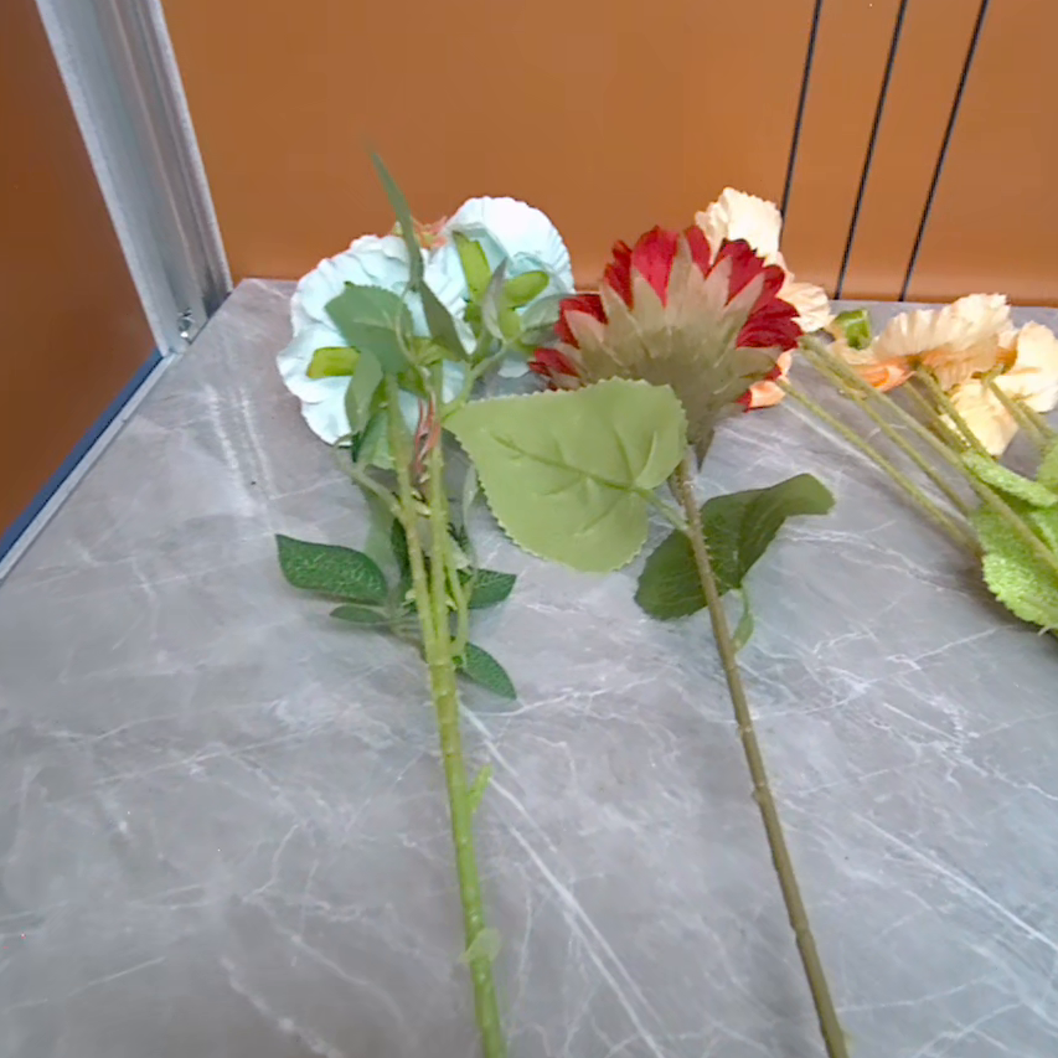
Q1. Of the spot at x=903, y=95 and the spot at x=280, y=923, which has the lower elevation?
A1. spot at x=280, y=923

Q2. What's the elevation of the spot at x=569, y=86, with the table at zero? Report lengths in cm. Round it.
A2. 8

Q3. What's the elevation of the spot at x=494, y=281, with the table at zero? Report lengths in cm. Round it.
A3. 5

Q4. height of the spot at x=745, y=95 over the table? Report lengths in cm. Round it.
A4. 8

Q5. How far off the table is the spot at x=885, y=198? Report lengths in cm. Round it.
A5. 3

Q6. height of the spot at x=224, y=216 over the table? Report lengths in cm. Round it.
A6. 2

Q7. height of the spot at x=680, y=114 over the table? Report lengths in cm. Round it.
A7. 7

